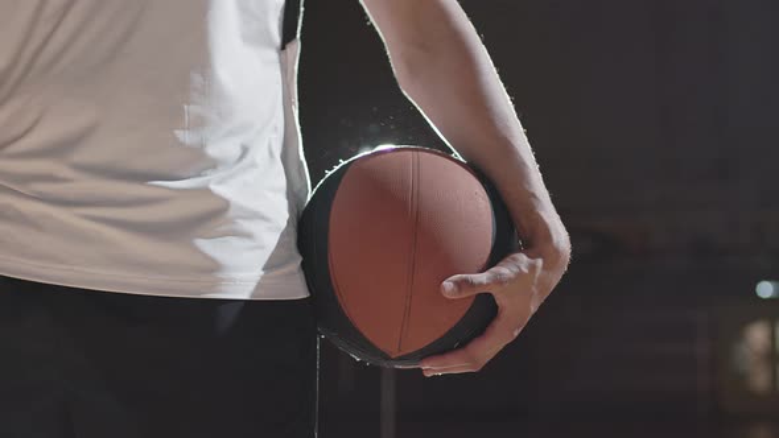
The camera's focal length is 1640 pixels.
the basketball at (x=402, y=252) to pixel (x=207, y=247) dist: 0.27 metres.
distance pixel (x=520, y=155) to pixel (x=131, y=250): 0.45 metres.
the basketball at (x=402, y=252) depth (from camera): 1.77 metres.
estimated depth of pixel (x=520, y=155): 1.77 metres.
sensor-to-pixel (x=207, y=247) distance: 1.58 metres.
